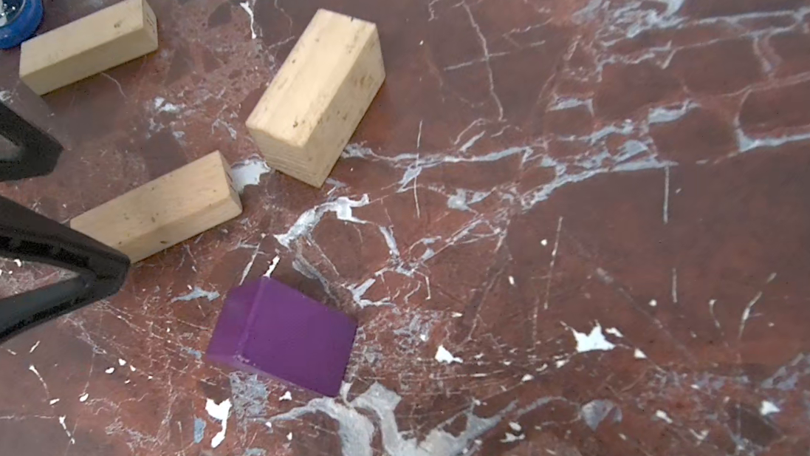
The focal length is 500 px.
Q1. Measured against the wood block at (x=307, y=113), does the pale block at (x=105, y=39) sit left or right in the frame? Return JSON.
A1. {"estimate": "left"}

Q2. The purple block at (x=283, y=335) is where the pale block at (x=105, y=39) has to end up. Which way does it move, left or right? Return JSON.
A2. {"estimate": "right"}

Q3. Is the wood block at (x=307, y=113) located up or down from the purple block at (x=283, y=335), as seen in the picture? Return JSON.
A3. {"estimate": "up"}

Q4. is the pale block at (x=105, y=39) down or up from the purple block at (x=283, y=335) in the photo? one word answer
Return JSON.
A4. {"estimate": "up"}

